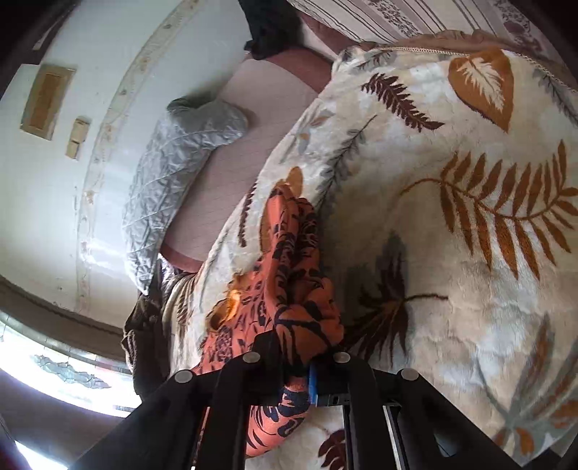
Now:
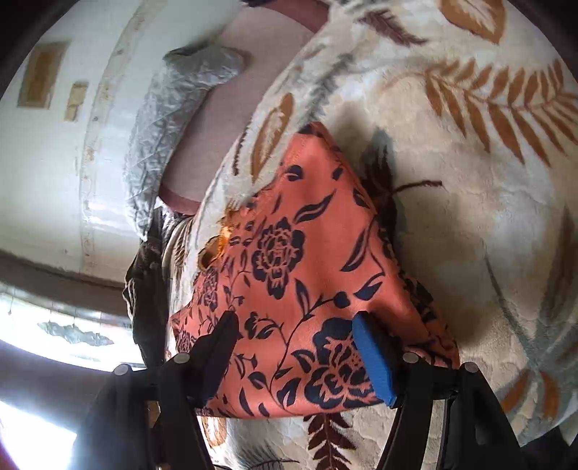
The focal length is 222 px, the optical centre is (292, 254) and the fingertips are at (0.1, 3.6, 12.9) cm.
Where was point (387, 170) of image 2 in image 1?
[400, 278]
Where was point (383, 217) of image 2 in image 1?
[396, 320]
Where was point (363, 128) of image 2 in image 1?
[379, 231]
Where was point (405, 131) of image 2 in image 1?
[420, 242]
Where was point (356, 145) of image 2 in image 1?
[371, 248]
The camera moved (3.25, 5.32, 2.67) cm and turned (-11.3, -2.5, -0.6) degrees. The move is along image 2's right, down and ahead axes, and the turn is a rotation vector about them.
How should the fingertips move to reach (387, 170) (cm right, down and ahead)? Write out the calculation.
Same point in image 1: (400, 278)
Lens distortion: too large to triangulate
Estimated depth ≈ 15.4 cm
Right of the camera ≈ 7.4 cm
Down from the camera ≈ -6.6 cm
Offset = (right, down, depth) - fingertips = (7.4, -6.6, 15.4) - (0.1, 3.6, 12.9) = (7.3, -10.2, 2.5) cm
Is that point where the fingertips would close? no
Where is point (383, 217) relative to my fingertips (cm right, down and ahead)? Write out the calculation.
Same point in image 1: (396, 320)
Lens distortion: too large to triangulate
Estimated depth ≈ 15.2 cm
Right of the camera ≈ 6.7 cm
Down from the camera ≈ -2.7 cm
Offset = (right, down, depth) - fingertips = (6.7, -2.7, 15.2) - (0.1, 3.6, 12.9) = (6.6, -6.3, 2.3) cm
Is that point where the fingertips would close? no
